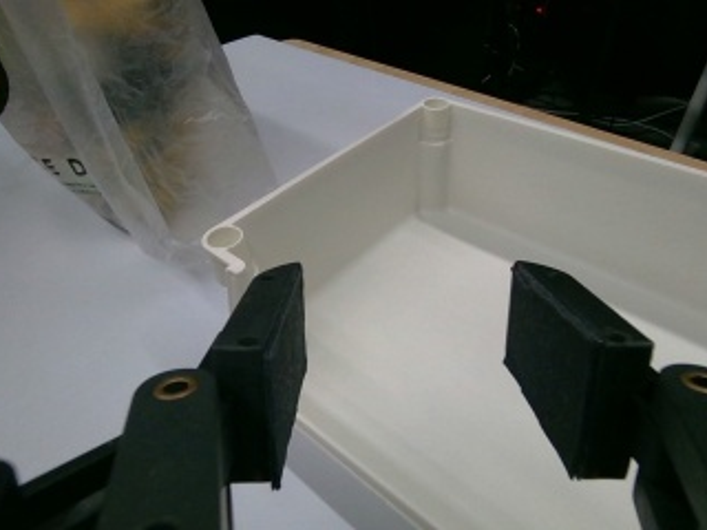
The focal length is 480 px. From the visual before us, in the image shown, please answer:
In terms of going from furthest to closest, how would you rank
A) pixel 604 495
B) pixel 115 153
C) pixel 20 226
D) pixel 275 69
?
1. pixel 275 69
2. pixel 20 226
3. pixel 115 153
4. pixel 604 495

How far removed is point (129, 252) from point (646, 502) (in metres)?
0.351

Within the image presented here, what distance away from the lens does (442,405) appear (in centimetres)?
24.4

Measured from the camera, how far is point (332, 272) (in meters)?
0.304

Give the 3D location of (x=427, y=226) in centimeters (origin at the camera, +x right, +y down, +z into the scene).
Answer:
(5.4, -2.8, 34.5)

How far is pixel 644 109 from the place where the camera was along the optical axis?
1.804m

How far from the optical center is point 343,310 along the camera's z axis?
0.292m

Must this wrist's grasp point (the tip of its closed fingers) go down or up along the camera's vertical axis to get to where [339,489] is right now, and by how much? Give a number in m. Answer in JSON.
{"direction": "down", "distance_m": 0.095}

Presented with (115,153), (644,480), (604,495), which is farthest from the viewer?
(115,153)

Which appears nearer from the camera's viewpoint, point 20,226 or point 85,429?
point 85,429

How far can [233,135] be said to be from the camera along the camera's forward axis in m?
0.290

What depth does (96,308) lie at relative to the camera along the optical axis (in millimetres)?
310

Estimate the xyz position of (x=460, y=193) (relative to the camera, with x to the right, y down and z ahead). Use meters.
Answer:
(0.077, -0.051, 0.342)

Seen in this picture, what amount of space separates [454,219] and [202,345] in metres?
0.192

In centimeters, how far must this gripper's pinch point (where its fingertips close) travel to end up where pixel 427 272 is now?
20.4

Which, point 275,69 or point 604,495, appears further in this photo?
point 275,69

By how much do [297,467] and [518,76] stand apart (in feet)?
6.471

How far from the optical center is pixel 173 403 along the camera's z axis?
0.212ft

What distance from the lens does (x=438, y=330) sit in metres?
0.278

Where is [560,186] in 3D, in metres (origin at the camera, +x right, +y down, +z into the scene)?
(0.126, -0.048, 0.288)

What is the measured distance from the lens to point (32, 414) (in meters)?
0.256

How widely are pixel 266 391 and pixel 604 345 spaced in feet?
0.164

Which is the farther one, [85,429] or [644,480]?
[85,429]

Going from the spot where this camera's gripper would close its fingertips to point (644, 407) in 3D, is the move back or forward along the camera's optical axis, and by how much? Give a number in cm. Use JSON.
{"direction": "back", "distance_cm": 4.4}

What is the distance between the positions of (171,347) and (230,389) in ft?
0.756

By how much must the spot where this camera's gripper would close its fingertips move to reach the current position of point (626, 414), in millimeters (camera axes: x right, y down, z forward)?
(30, 16, -41)

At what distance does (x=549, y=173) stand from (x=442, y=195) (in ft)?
0.266
